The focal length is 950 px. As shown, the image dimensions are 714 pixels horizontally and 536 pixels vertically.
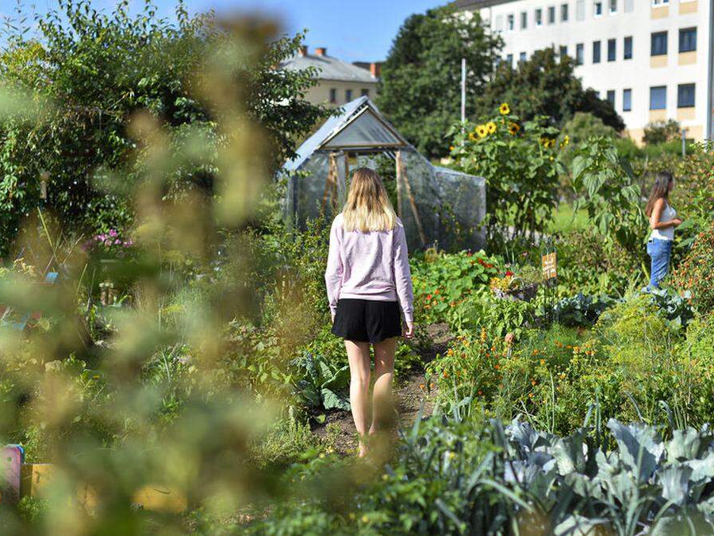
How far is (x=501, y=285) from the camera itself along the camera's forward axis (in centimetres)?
718

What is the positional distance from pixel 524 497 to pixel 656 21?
46.5 m

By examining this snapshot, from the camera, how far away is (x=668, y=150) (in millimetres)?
37326

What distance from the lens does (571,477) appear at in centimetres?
285

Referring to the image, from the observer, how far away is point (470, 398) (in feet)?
13.4

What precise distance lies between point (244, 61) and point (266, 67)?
4.92 metres

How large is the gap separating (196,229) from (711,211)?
7.90 m

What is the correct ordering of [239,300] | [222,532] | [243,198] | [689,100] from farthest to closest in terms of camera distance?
[689,100], [222,532], [243,198], [239,300]

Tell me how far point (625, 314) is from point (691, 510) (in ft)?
11.1

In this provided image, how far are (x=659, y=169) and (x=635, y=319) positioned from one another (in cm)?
954

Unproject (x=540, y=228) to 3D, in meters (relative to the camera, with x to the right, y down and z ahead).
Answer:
(2.20, -0.47, 11.42)

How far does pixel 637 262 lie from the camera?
31.6 ft

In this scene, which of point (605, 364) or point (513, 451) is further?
point (605, 364)

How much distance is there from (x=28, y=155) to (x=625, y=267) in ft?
18.9

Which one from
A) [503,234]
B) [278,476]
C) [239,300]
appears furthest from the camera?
[503,234]

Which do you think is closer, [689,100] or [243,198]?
[243,198]

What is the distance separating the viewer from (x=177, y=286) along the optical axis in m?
0.95

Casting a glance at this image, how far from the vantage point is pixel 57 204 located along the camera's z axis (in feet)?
19.9

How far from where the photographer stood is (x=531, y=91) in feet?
132

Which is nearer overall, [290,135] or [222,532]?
[222,532]

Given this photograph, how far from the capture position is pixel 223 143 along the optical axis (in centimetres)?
218

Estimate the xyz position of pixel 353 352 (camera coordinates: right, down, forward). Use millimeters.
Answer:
(-18, 420, 4774)

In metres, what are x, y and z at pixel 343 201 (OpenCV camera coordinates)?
(-0.14, -0.66, 9.43)
